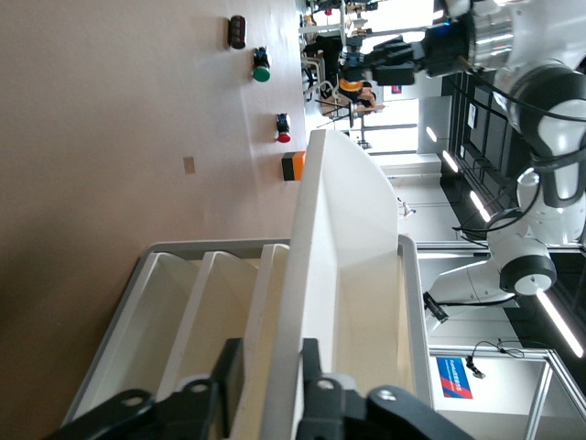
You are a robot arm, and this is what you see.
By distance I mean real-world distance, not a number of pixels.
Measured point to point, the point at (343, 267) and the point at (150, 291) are 198 millimeters apart.
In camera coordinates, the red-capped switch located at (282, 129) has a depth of 981 millimeters.
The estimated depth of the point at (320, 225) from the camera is 244 millimeters.
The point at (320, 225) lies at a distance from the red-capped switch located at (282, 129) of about 784 millimeters.
